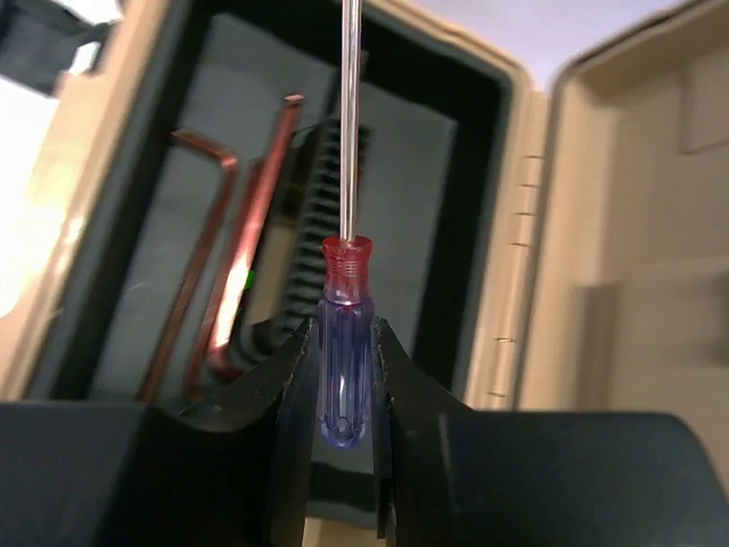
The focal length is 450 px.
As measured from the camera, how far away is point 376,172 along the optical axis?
29.6 cm

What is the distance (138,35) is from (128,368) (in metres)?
0.16

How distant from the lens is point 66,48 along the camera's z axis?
22.5cm

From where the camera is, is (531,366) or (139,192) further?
(531,366)

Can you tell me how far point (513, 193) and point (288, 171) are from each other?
0.452ft

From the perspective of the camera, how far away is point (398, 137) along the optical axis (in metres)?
0.30

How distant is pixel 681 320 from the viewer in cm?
19.9

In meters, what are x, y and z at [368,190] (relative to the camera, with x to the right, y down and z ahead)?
(0.002, -0.058, 0.292)

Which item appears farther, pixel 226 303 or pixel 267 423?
pixel 226 303

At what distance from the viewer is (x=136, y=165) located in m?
0.20

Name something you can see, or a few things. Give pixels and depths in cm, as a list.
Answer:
- blue-handled screwdriver (344, 382): 13.7 cm

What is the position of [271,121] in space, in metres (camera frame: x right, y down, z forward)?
(-0.057, -0.097, 0.272)

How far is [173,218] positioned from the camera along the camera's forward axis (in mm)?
244

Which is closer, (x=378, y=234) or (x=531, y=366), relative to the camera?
(x=531, y=366)

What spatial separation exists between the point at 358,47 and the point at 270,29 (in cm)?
19.1

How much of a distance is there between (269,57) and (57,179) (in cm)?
15.1

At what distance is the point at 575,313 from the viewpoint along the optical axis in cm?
26.1

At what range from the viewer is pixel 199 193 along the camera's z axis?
25.1 centimetres
